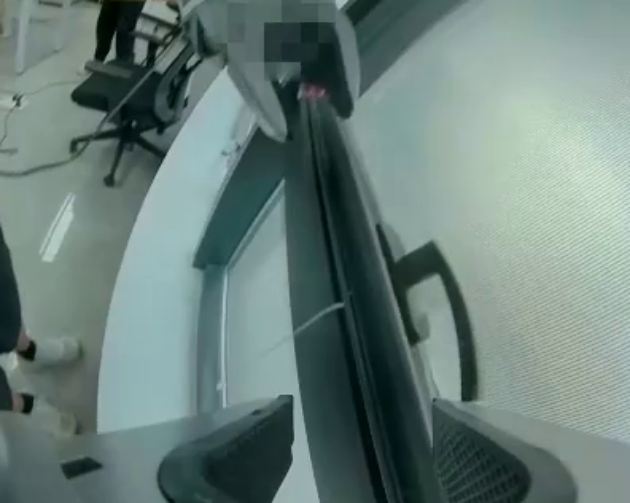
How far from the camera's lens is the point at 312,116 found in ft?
1.190

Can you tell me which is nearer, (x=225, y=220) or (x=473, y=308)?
(x=473, y=308)

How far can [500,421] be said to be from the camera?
0.188 ft

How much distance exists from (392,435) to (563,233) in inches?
7.72

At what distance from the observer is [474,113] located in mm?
208

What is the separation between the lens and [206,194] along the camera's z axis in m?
1.033

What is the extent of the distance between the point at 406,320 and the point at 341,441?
0.370ft

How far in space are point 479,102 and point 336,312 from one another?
26.8 cm

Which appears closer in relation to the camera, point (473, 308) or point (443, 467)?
point (443, 467)

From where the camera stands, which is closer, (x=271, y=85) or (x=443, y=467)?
(x=443, y=467)

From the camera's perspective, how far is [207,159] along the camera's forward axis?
1135 millimetres

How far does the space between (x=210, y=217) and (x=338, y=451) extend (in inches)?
26.90

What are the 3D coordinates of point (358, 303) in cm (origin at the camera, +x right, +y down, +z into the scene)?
(3.5, 4.2, 18.8)

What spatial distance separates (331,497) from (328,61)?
394 millimetres

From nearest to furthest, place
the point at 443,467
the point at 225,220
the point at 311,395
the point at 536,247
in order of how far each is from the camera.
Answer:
1. the point at 443,467
2. the point at 536,247
3. the point at 311,395
4. the point at 225,220

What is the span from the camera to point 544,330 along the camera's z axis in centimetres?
11.6

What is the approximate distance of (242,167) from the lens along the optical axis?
0.590m

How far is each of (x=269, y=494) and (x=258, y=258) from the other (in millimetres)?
606

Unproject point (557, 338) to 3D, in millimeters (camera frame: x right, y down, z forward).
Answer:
(164, 56, 106)

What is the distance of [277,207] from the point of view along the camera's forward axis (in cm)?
64.5

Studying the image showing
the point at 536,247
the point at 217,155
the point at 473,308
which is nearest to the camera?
the point at 536,247

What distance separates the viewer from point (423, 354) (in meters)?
0.167

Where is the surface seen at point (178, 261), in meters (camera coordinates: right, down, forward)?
(-0.492, 0.028, 0.839)
